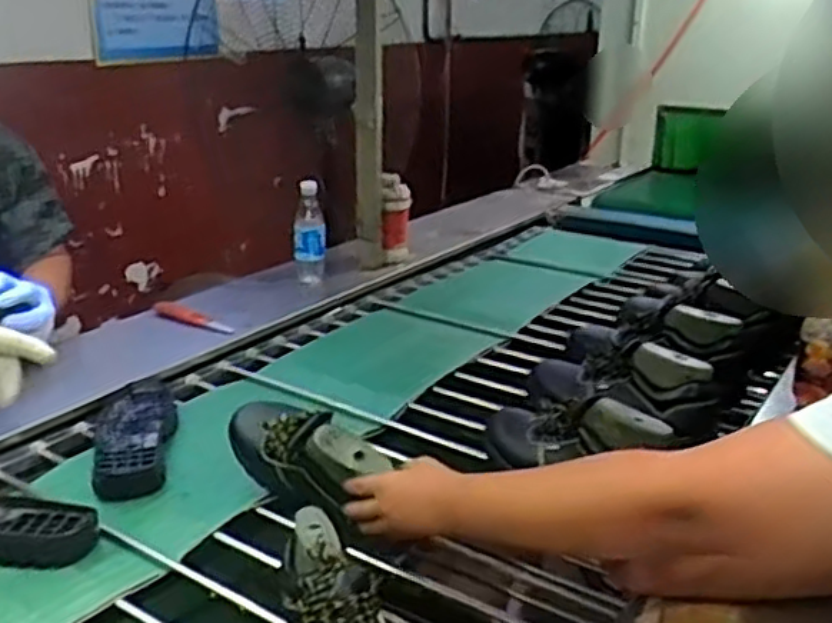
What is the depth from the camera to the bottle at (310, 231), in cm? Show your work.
Opposite edges: (310, 178), (310, 284)
True size parallel to the image plane ≈ 21.7 cm
Apparent size = 284 − 178 = 106 px
Focal length ≈ 870 px
Distance = focal length × true size ÷ apparent size = 870 × 21.7 ÷ 106 = 178.1 cm
